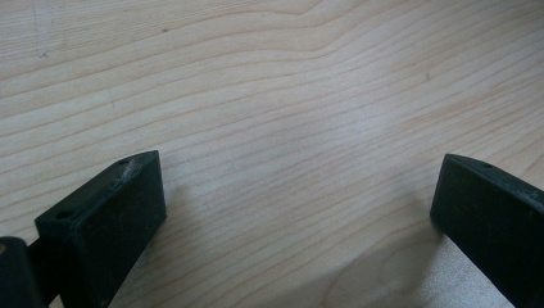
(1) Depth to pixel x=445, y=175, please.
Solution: 8.0 cm
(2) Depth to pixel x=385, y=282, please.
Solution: 8.8 cm
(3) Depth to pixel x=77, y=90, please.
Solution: 11.9 cm
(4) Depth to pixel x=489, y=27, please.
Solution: 13.6 cm
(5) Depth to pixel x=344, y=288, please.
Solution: 8.8 cm
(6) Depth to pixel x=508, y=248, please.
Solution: 6.2 cm
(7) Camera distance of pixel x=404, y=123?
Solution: 11.3 cm
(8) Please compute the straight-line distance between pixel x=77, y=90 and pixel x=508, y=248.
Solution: 15.6 cm
